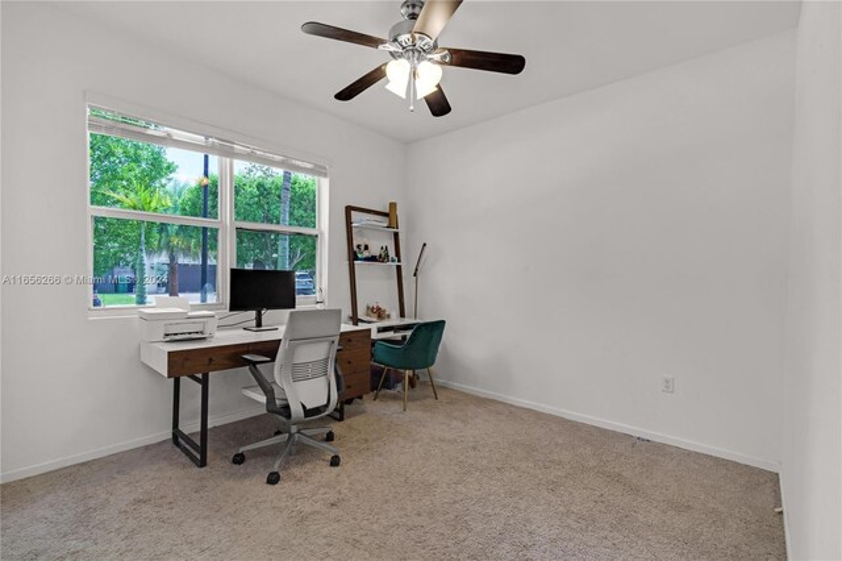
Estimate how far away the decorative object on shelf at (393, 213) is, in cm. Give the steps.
Edges: (393, 201), (393, 228)
Physical size ≈ 30.5 cm
Size in the image = 228 - 201 = 27 px
Focal length ≈ 410 px
Depth = focal length · physical size / size in the image = 410 · 30.5 / 27 = 463.1 cm
